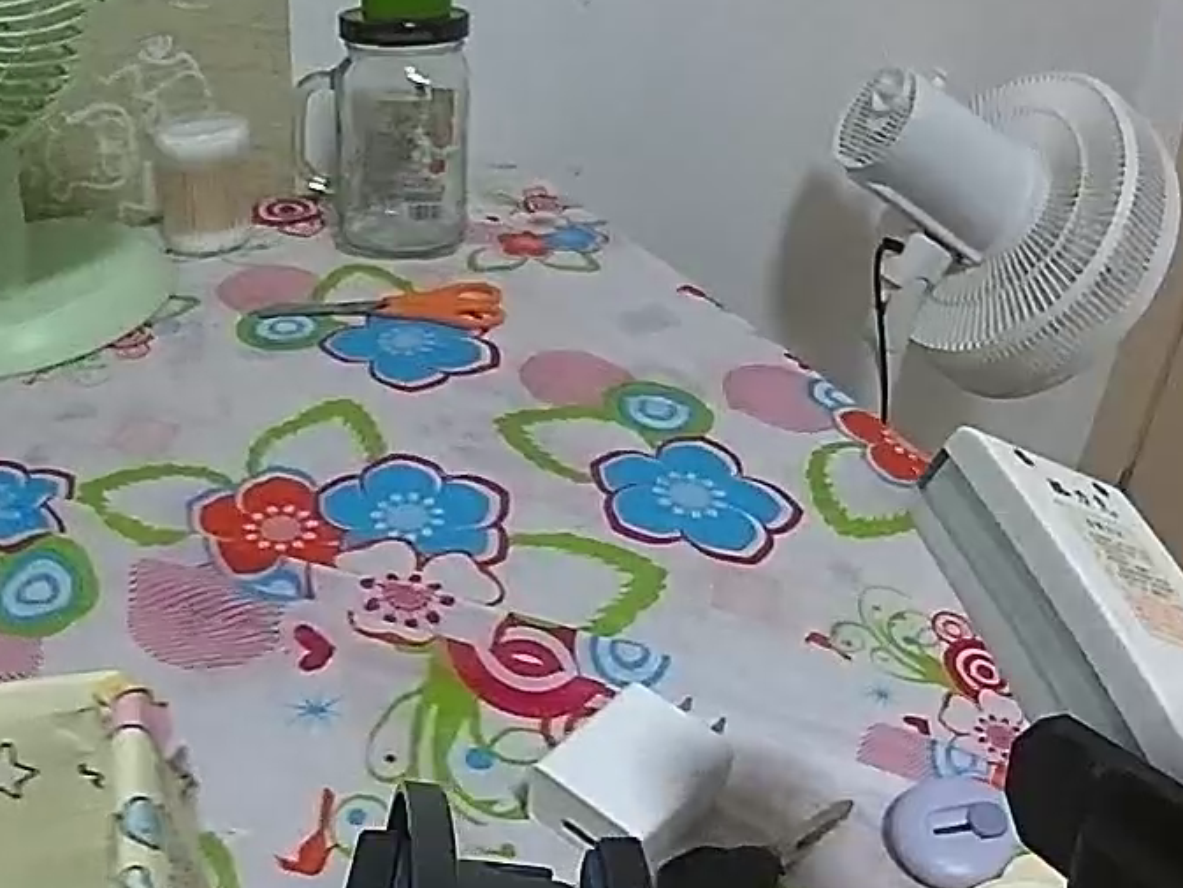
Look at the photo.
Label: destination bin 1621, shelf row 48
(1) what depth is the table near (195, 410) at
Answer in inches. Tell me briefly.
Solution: 18.5 inches, roughly.
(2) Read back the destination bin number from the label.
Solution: The destination bin number is 1621.
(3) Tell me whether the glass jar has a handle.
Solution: Yes, it has one.
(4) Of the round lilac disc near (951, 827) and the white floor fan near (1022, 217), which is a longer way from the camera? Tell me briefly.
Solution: The farther one is the white floor fan.
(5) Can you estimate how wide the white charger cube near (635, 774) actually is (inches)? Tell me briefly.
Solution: 1.8 inches, roughly.
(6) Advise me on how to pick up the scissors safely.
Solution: Grip them by the orange handles and keep the blades closed and pointed away from people.
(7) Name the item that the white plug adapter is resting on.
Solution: The flower-patterned table cover.
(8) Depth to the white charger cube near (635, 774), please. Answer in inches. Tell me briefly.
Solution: Roughly 11.4 inches.
